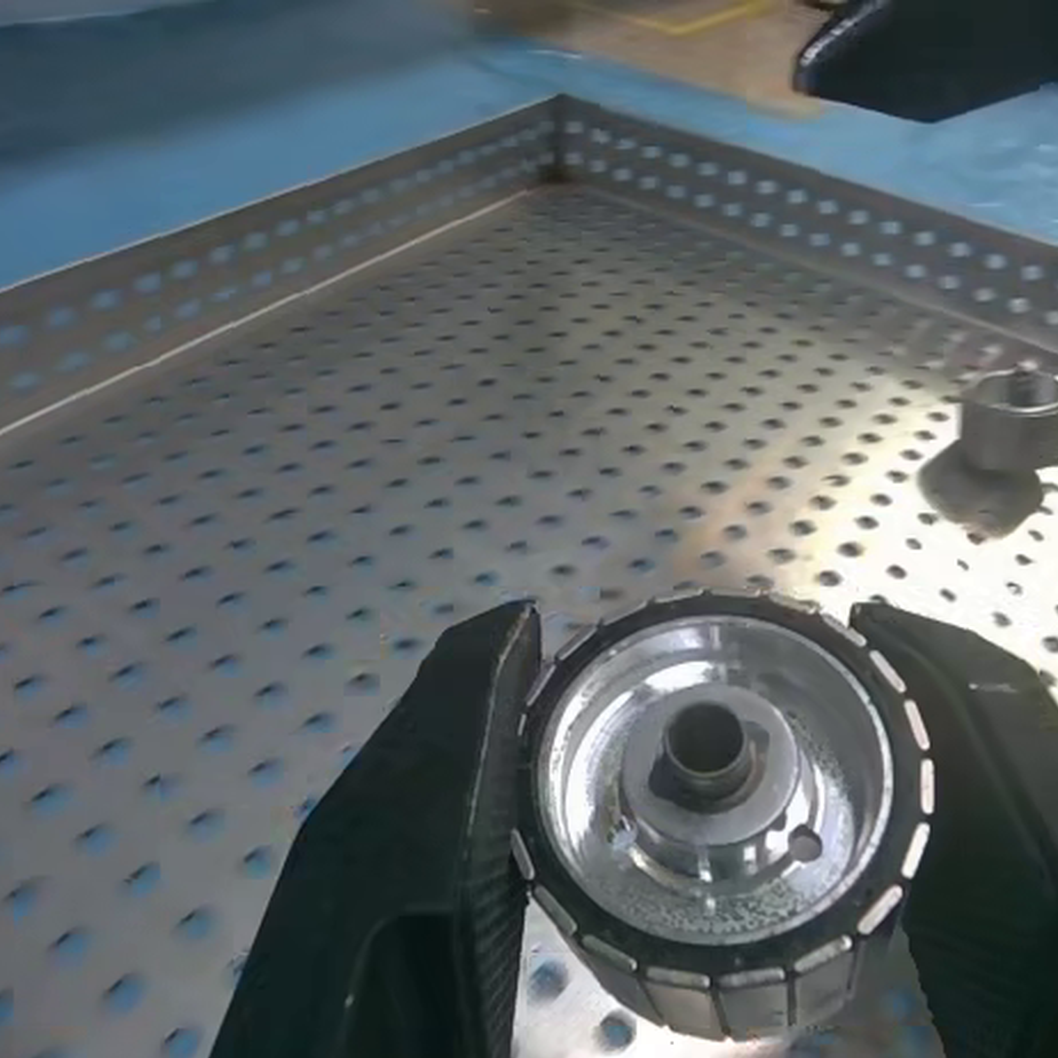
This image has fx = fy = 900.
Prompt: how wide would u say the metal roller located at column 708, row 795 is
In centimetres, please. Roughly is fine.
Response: 3 cm

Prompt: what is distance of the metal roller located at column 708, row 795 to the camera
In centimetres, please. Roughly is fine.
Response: 8 cm

